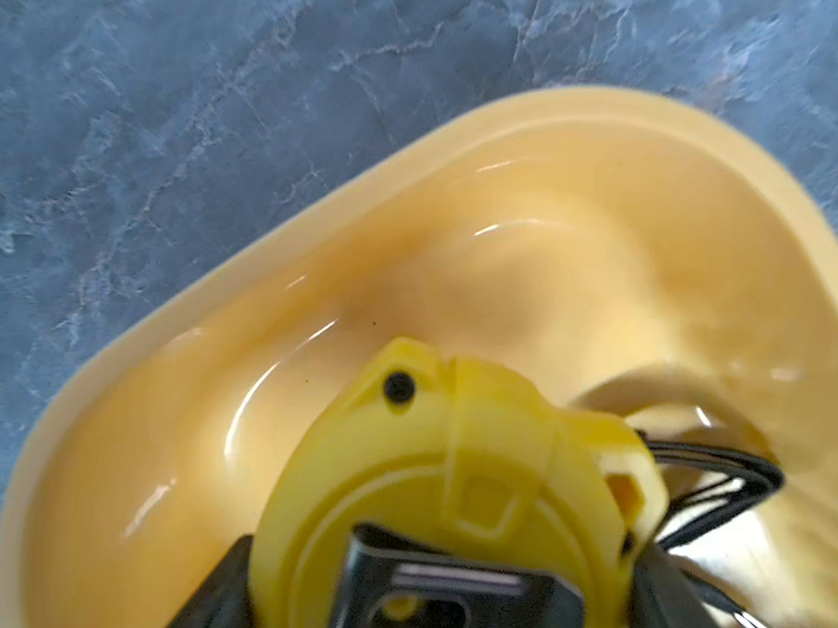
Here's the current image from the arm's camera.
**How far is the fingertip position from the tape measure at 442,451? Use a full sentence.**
Distance from the claw tips to the tape measure at 442,451 is estimated at 3.6 cm.

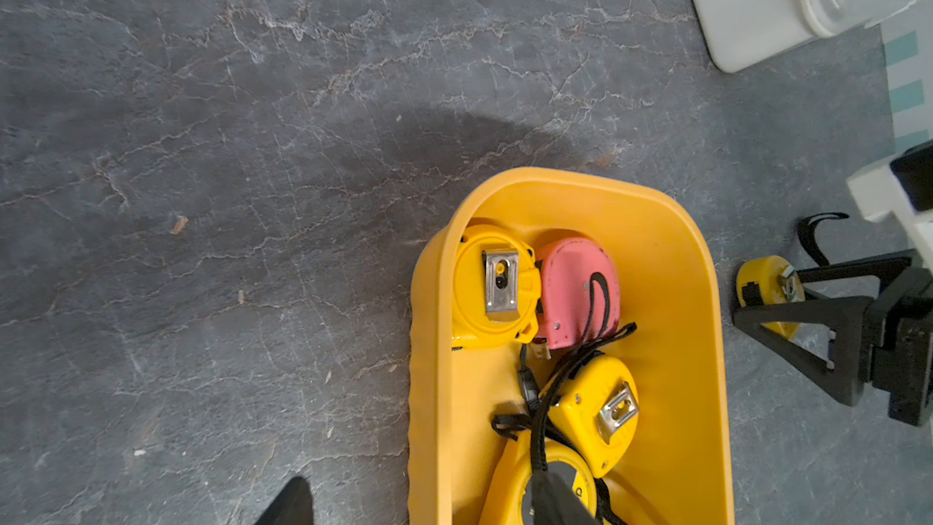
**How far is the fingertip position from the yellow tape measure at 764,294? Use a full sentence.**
Distance from the claw tips to the yellow tape measure at 764,294 is estimated at 33.8 cm.

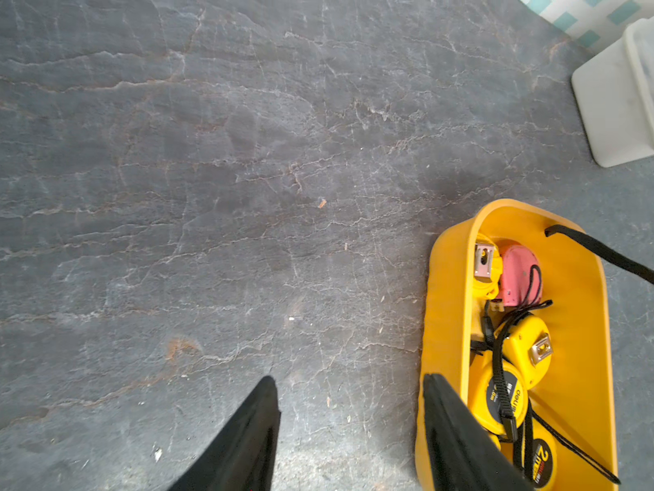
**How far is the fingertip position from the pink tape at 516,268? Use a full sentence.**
Distance from the claw tips to the pink tape at 516,268 is estimated at 24.1 cm.

